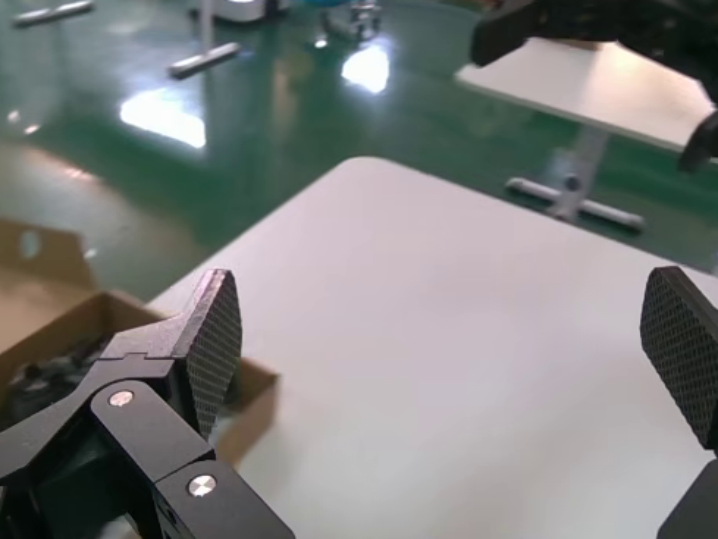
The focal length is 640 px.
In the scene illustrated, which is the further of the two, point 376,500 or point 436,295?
point 436,295

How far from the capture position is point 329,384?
561mm

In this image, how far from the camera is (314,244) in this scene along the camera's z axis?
734mm

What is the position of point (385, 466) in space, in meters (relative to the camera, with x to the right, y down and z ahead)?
(0.021, 0.151, 0.496)

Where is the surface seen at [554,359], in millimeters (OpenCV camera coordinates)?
(189, 86, 610)

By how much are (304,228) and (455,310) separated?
213mm

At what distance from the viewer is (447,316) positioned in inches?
25.59

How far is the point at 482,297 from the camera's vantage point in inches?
26.75

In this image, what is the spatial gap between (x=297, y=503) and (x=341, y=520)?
0.034 meters

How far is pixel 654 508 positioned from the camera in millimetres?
480

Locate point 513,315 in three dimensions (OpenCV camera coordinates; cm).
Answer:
(16.1, 4.7, 65.9)

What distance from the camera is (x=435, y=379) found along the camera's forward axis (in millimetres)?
575

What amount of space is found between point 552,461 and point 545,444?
0.017 meters

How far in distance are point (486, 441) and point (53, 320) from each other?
35.6cm

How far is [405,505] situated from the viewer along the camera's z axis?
47.0 cm

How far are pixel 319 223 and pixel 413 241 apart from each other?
0.114 meters

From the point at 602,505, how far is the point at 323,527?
0.211 m

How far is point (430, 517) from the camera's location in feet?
1.521

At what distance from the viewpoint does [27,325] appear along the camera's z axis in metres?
0.504
